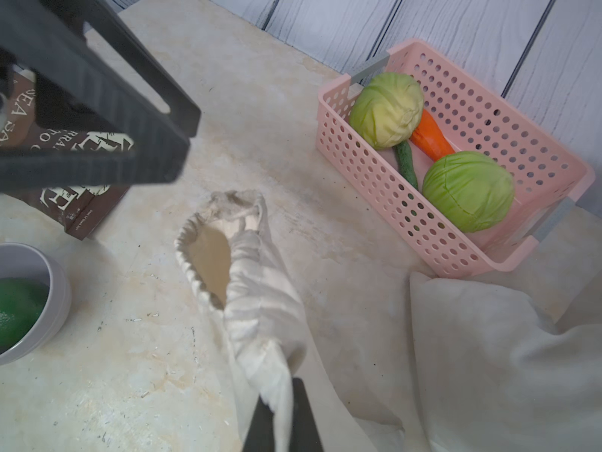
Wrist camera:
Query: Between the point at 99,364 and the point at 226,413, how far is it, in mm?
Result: approx. 149 millimetres
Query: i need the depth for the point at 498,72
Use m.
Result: approx. 0.387 metres
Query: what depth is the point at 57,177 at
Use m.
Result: approx. 0.069 metres
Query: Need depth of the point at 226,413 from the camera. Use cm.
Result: approx. 24.9 centimetres
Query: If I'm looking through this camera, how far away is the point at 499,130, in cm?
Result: approx. 38.2 centimetres
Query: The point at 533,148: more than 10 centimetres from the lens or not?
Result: yes
